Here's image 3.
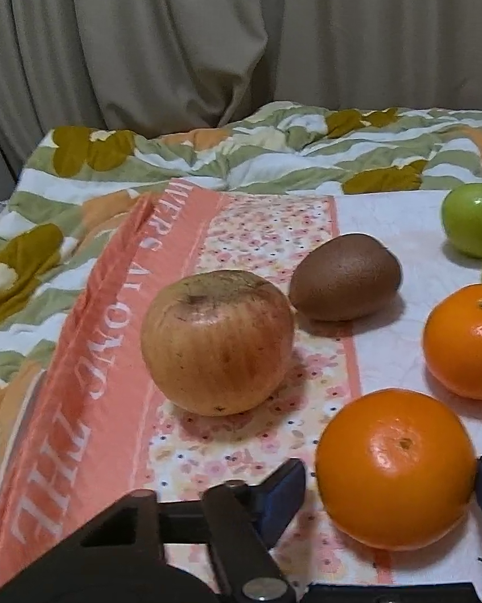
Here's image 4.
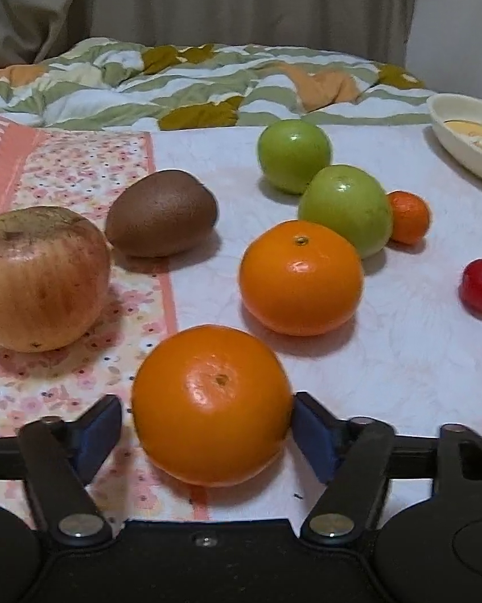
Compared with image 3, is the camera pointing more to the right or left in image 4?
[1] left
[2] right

2

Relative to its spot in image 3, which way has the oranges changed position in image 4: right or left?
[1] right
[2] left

2

